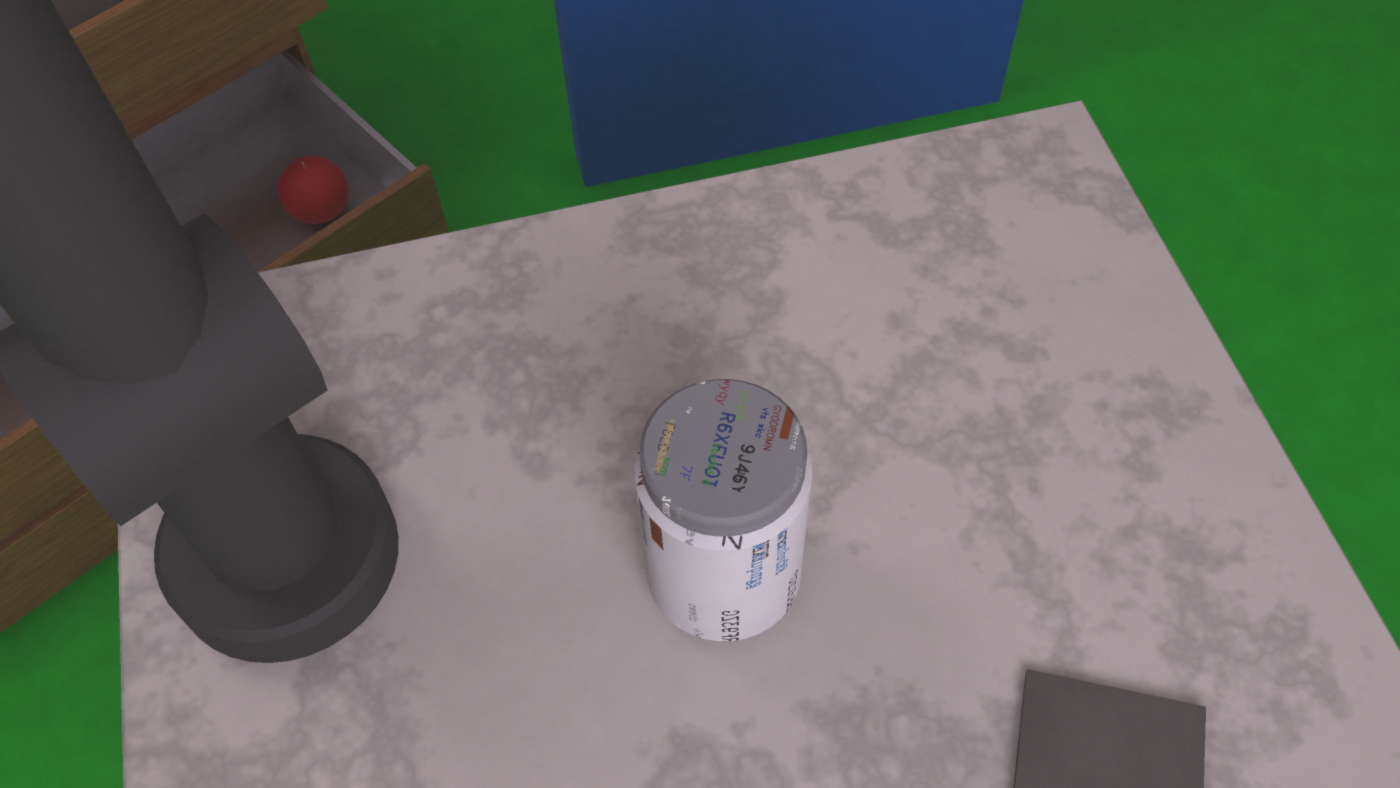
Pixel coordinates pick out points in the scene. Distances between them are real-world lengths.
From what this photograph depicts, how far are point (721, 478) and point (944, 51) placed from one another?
50.77 inches

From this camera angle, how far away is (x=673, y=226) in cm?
77.5

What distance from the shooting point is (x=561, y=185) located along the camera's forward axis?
68.63 inches

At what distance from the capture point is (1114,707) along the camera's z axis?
60.9 centimetres

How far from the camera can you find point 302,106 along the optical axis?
1628 millimetres

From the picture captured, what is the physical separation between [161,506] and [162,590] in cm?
8.5

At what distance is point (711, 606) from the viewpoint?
59.5 cm

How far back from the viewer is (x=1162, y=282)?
0.747 metres

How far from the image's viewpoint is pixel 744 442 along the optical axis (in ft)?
1.800

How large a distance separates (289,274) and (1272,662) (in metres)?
0.566

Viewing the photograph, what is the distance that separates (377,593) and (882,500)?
25.8cm

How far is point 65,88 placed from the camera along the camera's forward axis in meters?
0.396

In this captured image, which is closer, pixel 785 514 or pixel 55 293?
pixel 55 293

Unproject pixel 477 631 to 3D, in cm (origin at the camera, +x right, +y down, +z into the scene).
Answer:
(-10.9, 11.6, 64.0)

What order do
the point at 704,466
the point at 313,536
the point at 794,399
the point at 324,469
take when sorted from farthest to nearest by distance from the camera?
the point at 794,399, the point at 324,469, the point at 313,536, the point at 704,466

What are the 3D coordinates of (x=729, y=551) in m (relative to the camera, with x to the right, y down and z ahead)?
(0.012, 0.066, 0.545)

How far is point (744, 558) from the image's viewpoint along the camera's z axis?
0.553 metres

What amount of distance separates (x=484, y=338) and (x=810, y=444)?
193 mm

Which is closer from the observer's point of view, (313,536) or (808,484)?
(808,484)

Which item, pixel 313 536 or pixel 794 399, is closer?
pixel 313 536

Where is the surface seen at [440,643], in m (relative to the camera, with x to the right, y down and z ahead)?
(-0.127, 0.122, 0.637)

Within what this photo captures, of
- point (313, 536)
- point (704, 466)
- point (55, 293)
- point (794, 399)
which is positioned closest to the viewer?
point (55, 293)

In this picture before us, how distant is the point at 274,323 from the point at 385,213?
962 millimetres
